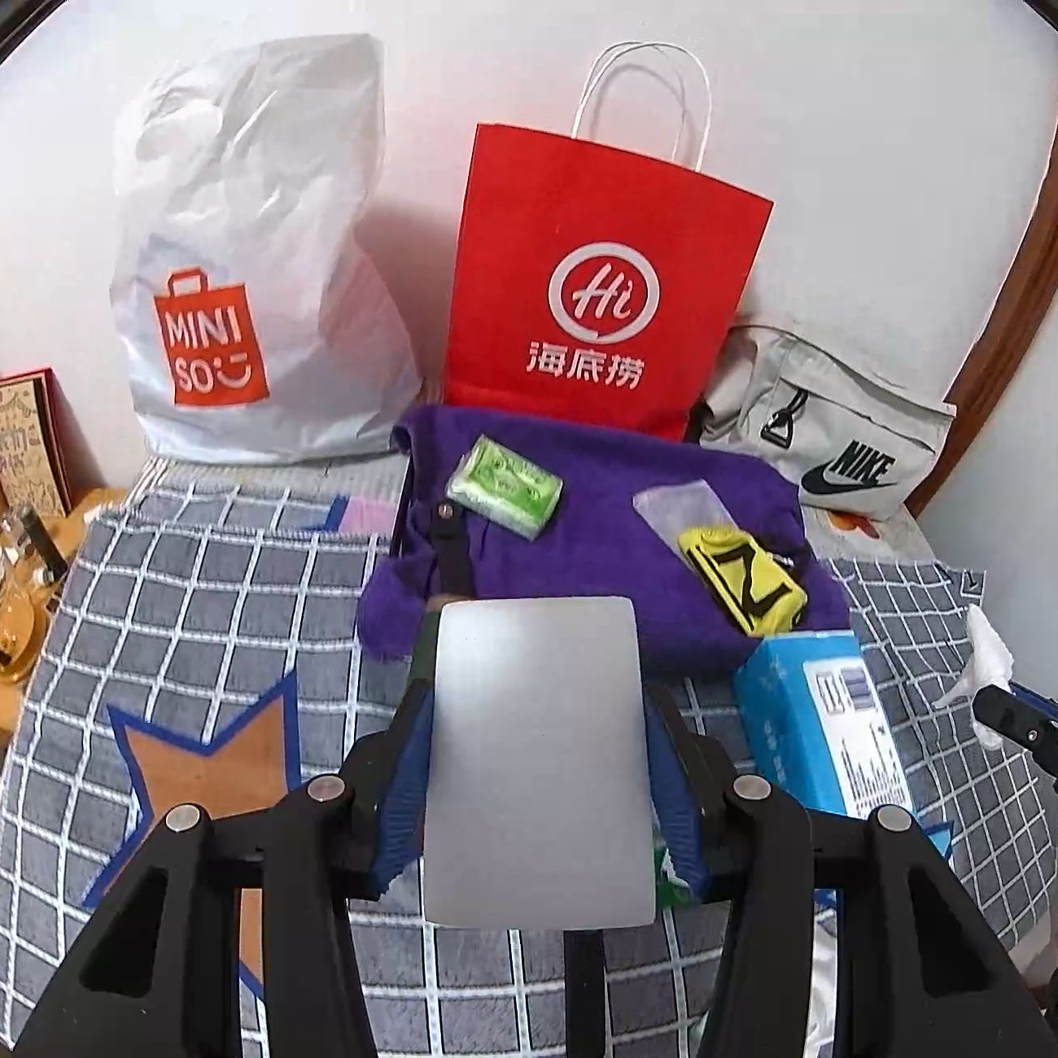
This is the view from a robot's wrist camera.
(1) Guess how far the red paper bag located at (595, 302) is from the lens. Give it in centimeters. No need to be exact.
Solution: ~34 centimeters.
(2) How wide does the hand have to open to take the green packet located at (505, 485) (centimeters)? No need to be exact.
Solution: ~8 centimeters.
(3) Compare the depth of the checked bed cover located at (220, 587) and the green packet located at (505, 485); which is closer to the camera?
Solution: The checked bed cover.
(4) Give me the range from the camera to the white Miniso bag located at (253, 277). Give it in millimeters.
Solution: ~224 millimeters.
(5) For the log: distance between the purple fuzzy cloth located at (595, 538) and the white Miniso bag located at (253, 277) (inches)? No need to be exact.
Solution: ~12 inches.
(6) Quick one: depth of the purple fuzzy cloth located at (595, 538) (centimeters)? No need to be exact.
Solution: ~38 centimeters.
